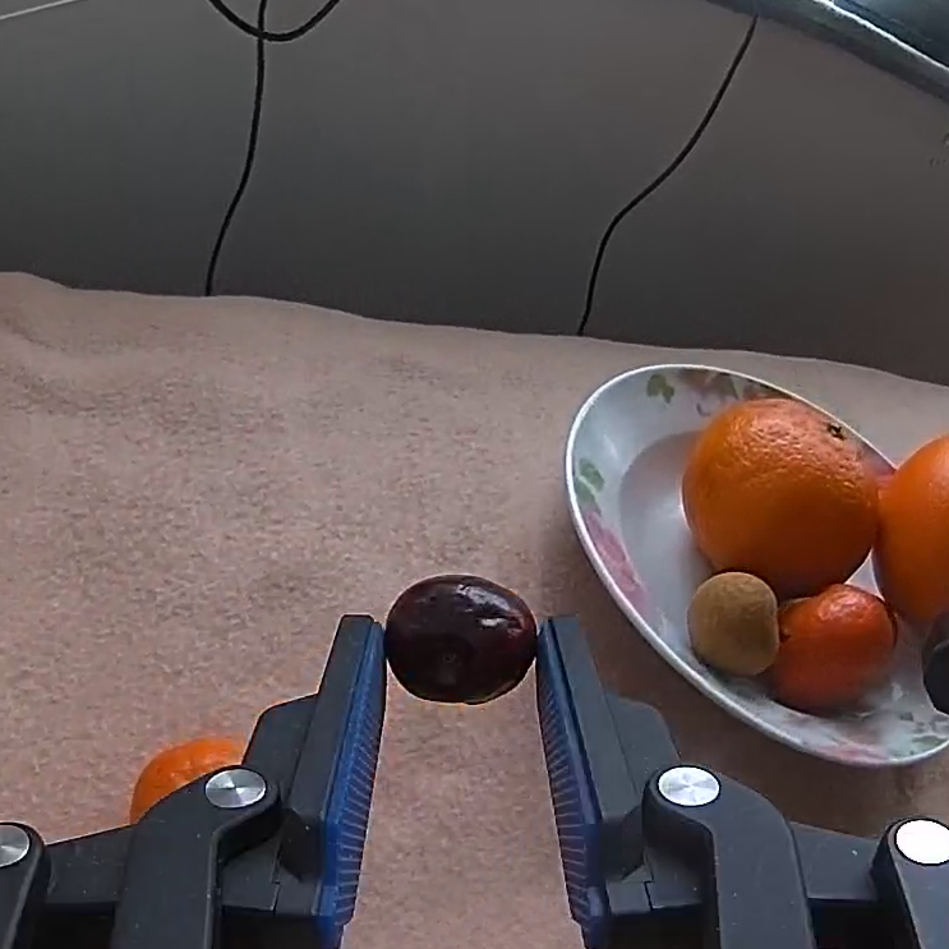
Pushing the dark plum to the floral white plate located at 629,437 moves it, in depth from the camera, farther
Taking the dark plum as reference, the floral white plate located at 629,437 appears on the right side in the photo.
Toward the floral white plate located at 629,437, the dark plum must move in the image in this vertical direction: up.
